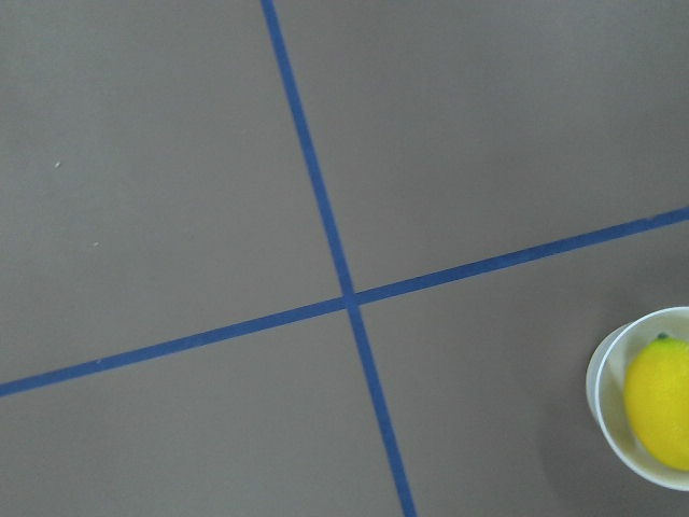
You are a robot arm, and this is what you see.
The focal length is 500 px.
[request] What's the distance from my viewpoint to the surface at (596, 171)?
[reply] 16 inches
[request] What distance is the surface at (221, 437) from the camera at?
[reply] 16 inches
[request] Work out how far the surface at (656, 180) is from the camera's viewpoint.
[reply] 16 inches
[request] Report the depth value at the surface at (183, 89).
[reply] 17 inches
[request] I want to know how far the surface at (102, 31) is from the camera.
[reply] 17 inches
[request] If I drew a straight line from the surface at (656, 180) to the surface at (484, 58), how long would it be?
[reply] 7 inches
